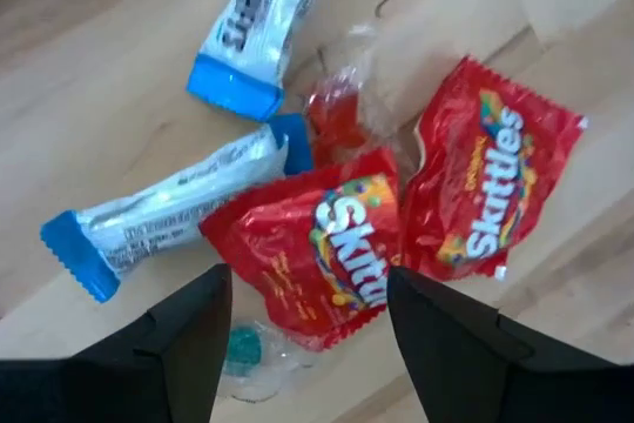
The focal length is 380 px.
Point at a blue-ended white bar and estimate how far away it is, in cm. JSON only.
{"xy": [243, 53], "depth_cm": 11.3}
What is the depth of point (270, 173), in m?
0.125
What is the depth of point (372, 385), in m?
0.176
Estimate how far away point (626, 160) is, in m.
0.160
